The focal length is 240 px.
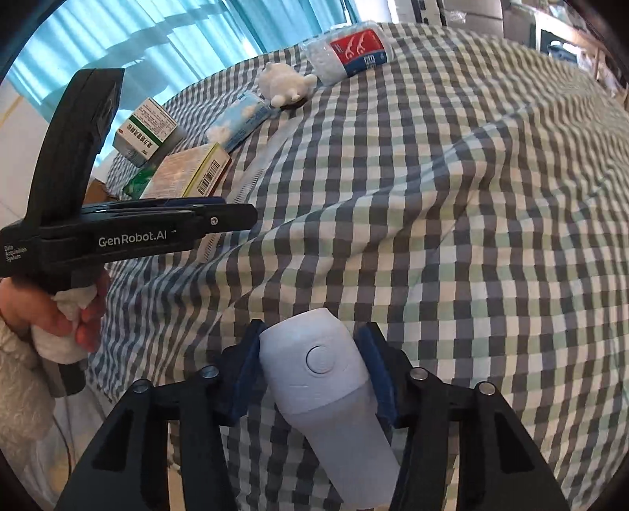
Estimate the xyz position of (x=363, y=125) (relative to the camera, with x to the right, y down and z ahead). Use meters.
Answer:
(0.038, -0.106, 0.162)

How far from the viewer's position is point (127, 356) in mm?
169

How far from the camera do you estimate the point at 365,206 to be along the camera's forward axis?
0.126 meters

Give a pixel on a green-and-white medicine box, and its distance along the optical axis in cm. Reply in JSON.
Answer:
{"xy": [148, 132], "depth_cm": 24.6}

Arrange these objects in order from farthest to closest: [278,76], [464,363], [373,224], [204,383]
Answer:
1. [278,76]
2. [373,224]
3. [464,363]
4. [204,383]

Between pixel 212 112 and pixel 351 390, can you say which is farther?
pixel 212 112

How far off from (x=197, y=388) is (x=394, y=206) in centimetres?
12.1

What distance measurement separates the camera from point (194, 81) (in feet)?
3.260

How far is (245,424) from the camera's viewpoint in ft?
0.374

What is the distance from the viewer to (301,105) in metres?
0.198

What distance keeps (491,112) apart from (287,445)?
27.2cm

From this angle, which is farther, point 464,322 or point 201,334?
point 201,334

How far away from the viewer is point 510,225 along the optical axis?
10.4cm

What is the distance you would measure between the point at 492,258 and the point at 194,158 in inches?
9.03

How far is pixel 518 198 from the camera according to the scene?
10.7cm

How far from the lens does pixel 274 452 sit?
0.332 feet

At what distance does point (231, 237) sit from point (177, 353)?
0.315 ft

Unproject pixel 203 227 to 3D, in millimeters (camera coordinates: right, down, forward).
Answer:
(-59, -19, 117)
